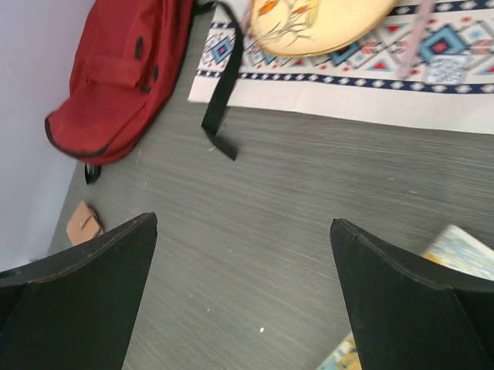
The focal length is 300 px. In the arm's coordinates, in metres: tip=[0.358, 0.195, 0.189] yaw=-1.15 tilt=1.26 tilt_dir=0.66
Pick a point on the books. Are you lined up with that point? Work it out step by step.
Books: pixel (457, 256)
Spot straight below the gripper: (355, 248)
Gap right in the picture ≈ 0.080 m
Gap up in the picture ≈ -0.012 m
Picture right, in the arm's axes = (cos(yaw), sin(yaw)) = (cos(-1.15), sin(-1.15)) = (0.408, -0.913)
Picture up, in the arm's axes = (-sin(yaw), cos(yaw)) = (0.913, 0.408)
Move = gap right × picture right + gap up × picture up = 0.080 × (0.408, -0.913) + (-0.012) × (0.913, 0.408) = (0.022, -0.078) m
Target = tip + move = (0.358, 0.195) + (0.022, -0.078) = (0.380, 0.117) m
Distance to move = √(0.022² + (-0.078)²) = 0.081 m
Lined up (within 0.02 m)? 0.081 ≥ 0.02, so no
